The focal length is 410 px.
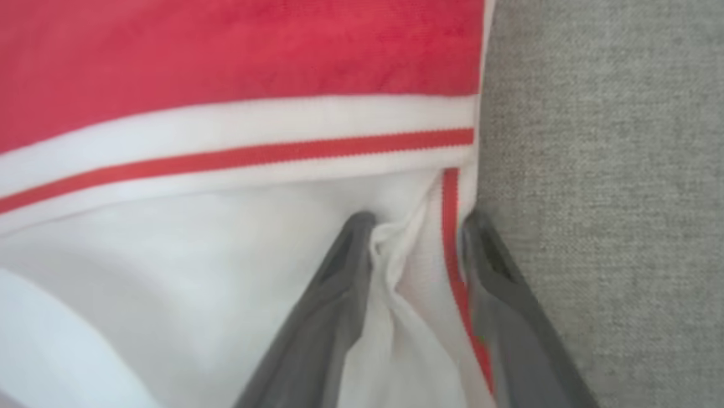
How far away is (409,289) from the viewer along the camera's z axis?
0.099 meters

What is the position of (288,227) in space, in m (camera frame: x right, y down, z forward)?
(-0.018, 0.006, 0.108)

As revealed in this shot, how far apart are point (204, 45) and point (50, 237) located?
0.221ft

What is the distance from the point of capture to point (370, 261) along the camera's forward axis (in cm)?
9.7

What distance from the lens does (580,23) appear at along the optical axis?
0.298 feet

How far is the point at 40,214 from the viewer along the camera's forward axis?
0.123 metres

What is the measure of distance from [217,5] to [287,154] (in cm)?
4.1

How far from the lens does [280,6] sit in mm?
106

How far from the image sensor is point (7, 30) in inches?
5.00

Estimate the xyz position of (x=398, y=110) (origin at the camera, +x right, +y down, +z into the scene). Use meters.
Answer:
(0.009, -0.023, 0.099)

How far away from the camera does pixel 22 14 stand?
0.126 meters

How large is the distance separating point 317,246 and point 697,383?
3.83 inches

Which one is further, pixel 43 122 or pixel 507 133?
pixel 43 122

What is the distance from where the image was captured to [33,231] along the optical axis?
4.90 inches

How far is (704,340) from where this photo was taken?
0.271 feet

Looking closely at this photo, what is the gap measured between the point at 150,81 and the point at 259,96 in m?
0.029

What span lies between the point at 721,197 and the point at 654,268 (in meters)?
0.022

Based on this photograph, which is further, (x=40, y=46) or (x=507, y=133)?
(x=40, y=46)

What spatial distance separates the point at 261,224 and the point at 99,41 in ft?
0.208

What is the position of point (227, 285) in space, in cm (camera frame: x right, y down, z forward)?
(-3.3, 2.1, 11.0)
